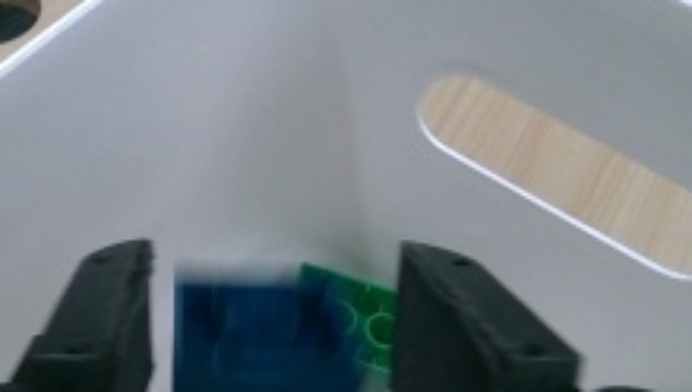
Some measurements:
What's the distance to point (472, 71) from the camera position?
1: 0.175 m 2: 0.114 m
1
From this vantage point, how far off is point (289, 4)?
1: 0.166 m 2: 0.287 m
1
Can you tell how far point (516, 80) is from the camera?
1: 0.107 m 2: 0.172 m
2
Who is nearer to the camera, point (30, 112) or point (447, 229)?
1: point (447, 229) 2: point (30, 112)
2
How far is point (630, 311) from where the picture was taken?
1: 0.200 m 2: 0.091 m 3: 0.135 m 4: 0.061 m
1
Please give distance of point (289, 4) from point (586, 241).
1: 0.308 m 2: 0.546 m 3: 0.174 m 4: 0.098 m
4
How far are point (630, 311) and point (447, 229) from each other?
1: 0.035 m 2: 0.053 m
2
